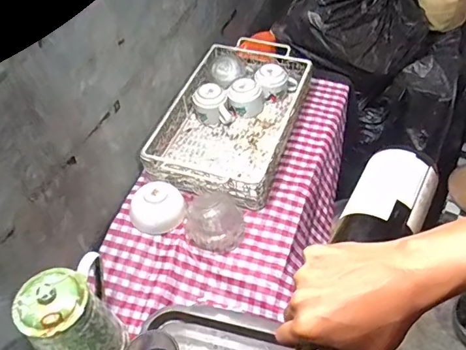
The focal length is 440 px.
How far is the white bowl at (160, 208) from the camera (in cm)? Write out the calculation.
Opposite edges: (129, 208), (185, 208)
Actual size ≈ 11.0 cm
Apparent size = 185 - 129 = 56 px
Distance from the camera = focal length · actual size / apparent size = 440 · 11.0 / 56 = 86.4 cm
